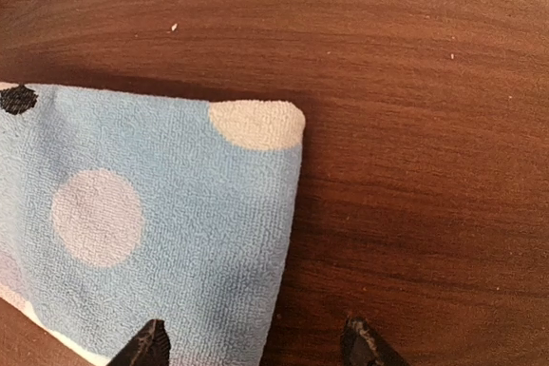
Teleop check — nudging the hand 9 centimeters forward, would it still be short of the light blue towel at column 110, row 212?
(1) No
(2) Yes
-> (1)
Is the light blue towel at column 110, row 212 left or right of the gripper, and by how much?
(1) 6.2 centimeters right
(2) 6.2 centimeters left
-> (2)
